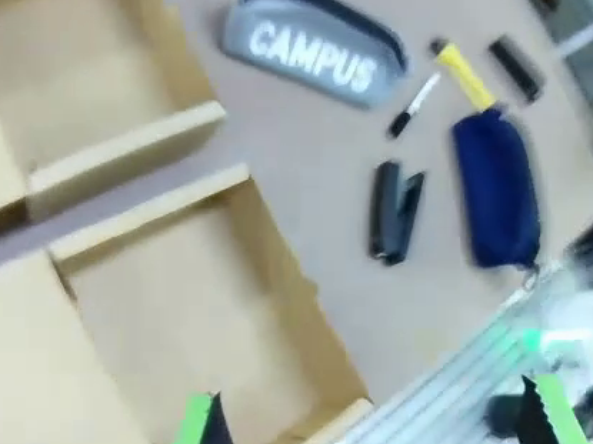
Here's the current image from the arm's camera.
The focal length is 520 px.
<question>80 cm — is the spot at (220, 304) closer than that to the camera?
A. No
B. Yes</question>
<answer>B</answer>
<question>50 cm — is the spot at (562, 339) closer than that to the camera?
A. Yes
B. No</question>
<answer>B</answer>
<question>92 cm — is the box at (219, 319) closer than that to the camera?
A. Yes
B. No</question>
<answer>A</answer>
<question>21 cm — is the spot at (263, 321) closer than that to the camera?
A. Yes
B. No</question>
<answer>B</answer>
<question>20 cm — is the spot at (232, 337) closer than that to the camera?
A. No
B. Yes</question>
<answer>A</answer>
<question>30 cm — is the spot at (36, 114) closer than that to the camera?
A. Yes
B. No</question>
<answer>B</answer>
